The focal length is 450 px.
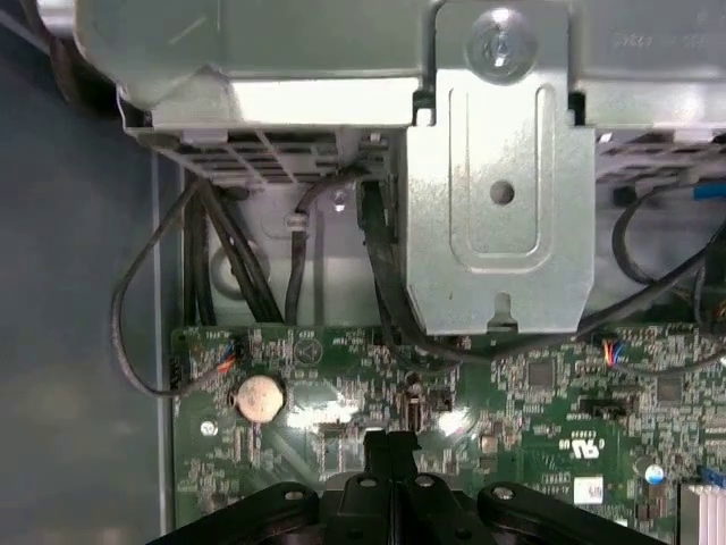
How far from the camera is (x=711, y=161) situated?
0.157 metres

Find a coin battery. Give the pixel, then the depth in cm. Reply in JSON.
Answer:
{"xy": [258, 397], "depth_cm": 19.1}

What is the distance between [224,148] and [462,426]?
149 millimetres

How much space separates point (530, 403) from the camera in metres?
0.198

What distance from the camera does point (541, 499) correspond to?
0.103 meters

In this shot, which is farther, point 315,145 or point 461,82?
point 315,145

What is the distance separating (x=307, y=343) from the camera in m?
0.197

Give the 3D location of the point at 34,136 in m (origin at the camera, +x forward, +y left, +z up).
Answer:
(0.116, 0.085, 0.037)

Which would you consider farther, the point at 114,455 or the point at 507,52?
the point at 114,455

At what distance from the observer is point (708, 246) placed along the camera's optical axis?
0.581 ft

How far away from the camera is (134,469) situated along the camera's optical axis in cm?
17.0

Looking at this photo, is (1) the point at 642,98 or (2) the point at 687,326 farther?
(2) the point at 687,326

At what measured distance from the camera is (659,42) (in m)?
0.113

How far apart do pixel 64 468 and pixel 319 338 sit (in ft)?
0.330

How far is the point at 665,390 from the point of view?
19.8cm

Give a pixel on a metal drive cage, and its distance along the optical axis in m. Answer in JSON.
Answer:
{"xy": [498, 193], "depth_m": 0.114}

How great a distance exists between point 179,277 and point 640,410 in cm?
21.7

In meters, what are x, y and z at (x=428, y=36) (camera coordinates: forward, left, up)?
(0.113, -0.017, 0.061)

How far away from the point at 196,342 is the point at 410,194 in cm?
12.8
